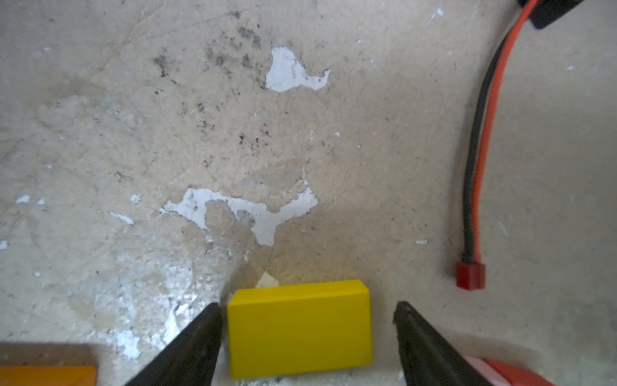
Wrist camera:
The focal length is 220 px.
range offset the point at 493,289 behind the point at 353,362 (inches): 0.9
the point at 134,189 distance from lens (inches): 3.9
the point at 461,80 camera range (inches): 4.5
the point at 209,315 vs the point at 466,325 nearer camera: point at 209,315
